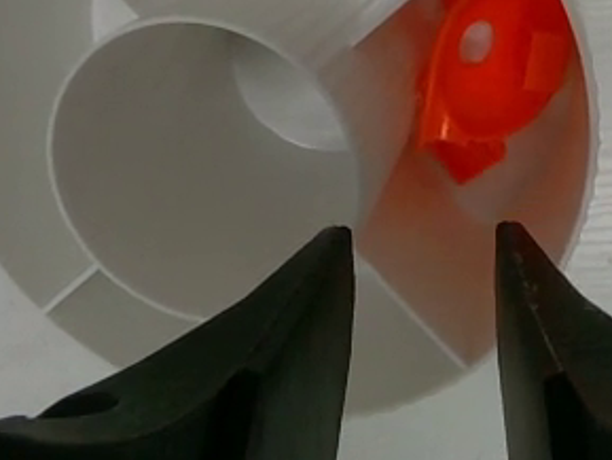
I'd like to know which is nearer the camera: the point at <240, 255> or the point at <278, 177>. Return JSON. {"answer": "point at <240, 255>"}
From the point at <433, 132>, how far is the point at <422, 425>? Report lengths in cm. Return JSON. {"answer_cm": 14.7}
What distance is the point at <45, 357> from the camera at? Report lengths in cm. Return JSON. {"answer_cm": 35.4}
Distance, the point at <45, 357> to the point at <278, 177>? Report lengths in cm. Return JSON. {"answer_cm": 16.1}
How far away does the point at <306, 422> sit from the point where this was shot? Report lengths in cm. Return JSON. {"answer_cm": 10.4}
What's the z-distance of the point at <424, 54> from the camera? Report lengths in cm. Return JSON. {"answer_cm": 21.0}
